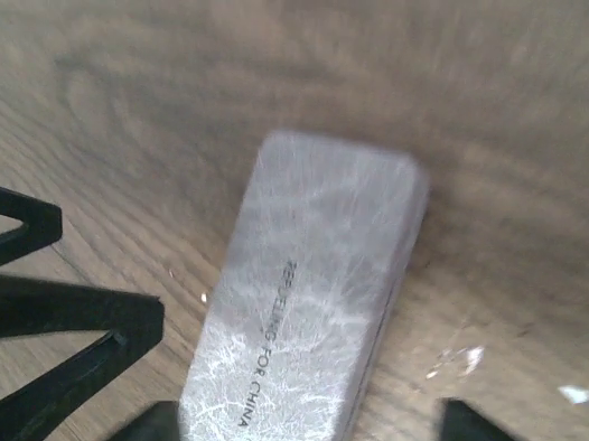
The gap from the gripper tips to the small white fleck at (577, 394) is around 119 mm.
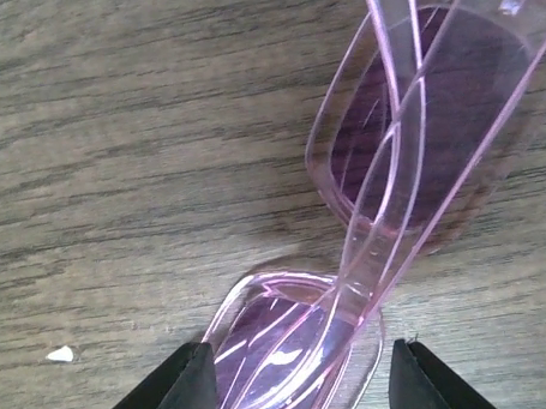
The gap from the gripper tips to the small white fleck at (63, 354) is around 83 mm.
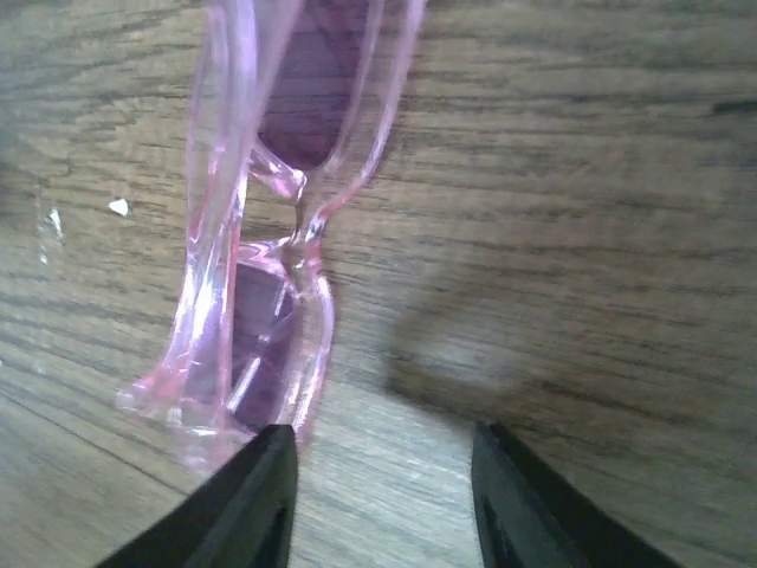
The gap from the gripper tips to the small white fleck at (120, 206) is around 112 mm.
